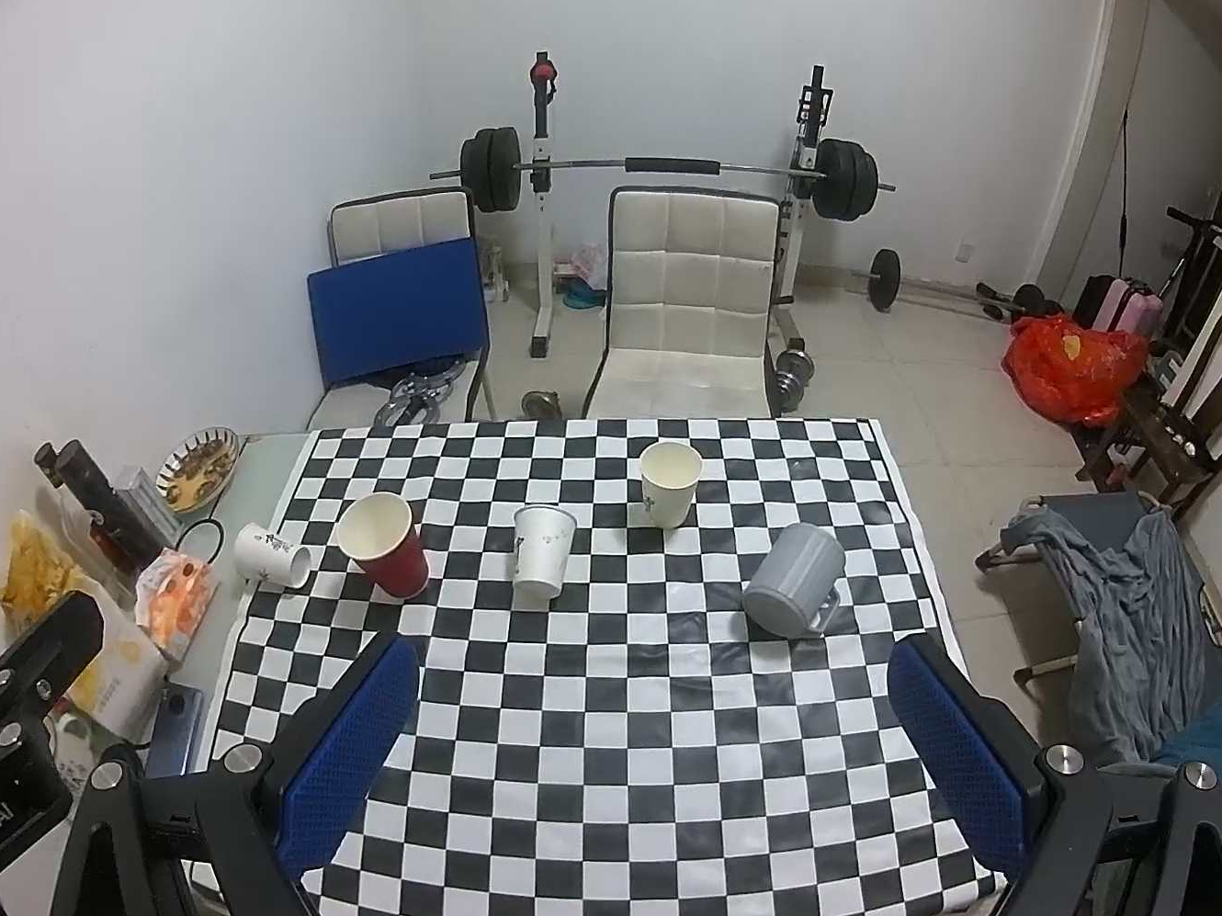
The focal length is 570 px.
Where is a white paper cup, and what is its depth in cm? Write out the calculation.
Pixel: (668, 467)
Edges: (670, 441), (670, 527)
Size in the image = 527 - 441 = 86 px
True size ~ 10.5 cm
Depth = focal length * true size / size in the image = 570 * 10.5 / 86 = 69.6 cm
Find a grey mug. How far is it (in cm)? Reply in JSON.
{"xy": [791, 595], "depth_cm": 55.9}
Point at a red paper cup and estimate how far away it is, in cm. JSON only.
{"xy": [378, 537], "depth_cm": 56.7}
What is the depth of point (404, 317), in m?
1.302
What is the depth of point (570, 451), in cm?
78.6
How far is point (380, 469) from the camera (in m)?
0.752
